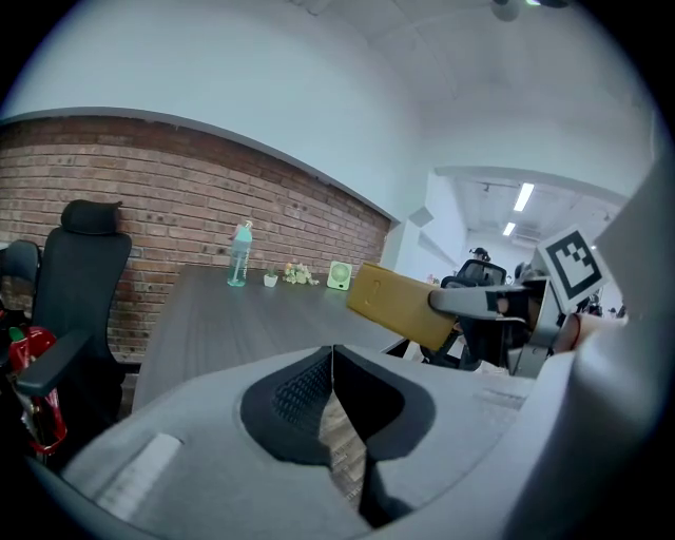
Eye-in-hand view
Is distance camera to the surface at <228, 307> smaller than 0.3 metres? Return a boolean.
false
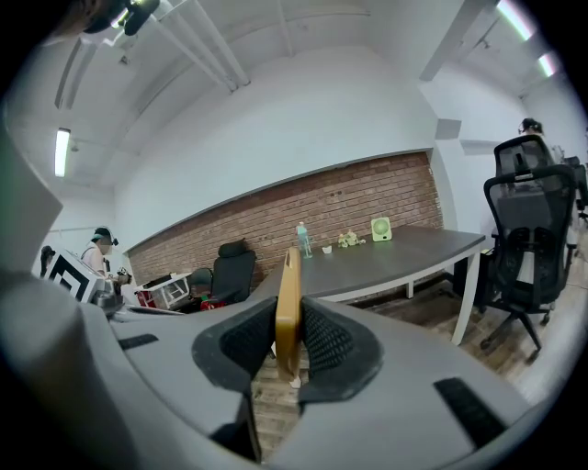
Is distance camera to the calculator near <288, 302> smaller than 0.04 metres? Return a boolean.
false
